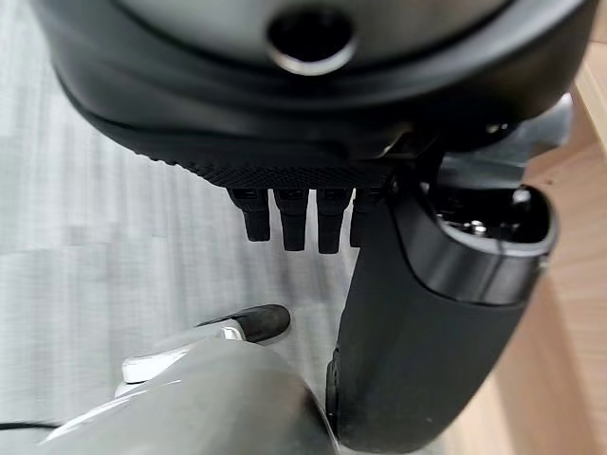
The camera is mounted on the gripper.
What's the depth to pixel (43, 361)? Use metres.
0.519
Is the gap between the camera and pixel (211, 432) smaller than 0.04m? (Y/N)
N
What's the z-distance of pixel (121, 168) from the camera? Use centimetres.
64.0
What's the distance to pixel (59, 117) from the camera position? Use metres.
0.646
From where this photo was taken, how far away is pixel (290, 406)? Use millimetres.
112
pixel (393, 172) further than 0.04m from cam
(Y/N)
Y
